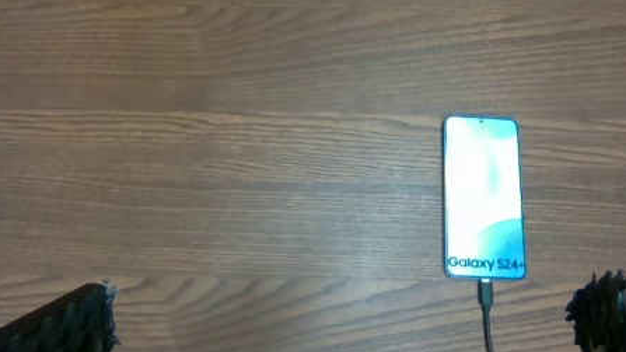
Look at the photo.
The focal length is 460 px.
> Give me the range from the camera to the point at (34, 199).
45.1 centimetres
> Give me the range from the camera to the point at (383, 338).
41.8 centimetres
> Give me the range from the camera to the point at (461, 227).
43.4 centimetres
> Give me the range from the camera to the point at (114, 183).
45.3 centimetres
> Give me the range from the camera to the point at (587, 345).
9.0 centimetres
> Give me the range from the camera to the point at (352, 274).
43.1 centimetres
